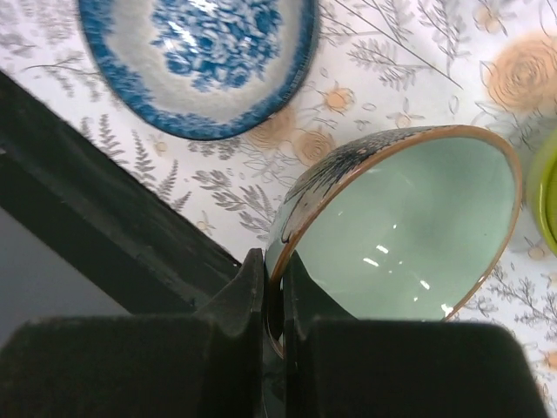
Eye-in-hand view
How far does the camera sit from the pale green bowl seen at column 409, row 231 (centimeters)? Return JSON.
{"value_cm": 18.1}
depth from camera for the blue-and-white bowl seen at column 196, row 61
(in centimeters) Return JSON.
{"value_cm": 21.0}
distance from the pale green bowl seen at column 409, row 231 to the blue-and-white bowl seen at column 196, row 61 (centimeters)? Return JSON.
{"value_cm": 16.1}
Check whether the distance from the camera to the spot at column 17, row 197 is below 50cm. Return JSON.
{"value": true}
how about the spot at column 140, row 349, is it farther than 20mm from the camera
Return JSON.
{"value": true}
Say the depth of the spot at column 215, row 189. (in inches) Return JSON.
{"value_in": 11.0}
